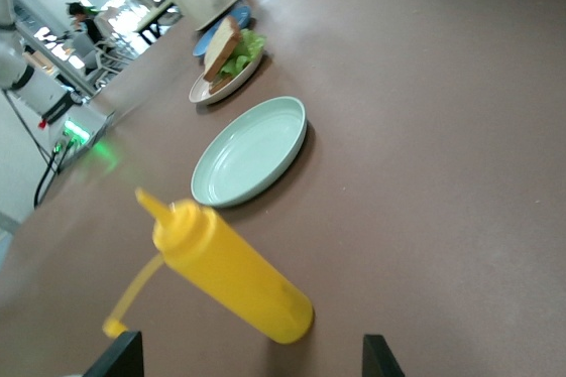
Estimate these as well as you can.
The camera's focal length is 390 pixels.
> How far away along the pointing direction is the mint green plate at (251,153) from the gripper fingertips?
roughly 41.1 cm
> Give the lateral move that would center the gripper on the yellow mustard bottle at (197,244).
left: 4.3 cm
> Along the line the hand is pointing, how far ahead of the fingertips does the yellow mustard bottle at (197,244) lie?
roughly 9.0 cm
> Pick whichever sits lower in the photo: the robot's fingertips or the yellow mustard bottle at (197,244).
the robot's fingertips
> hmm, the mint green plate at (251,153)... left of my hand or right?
left
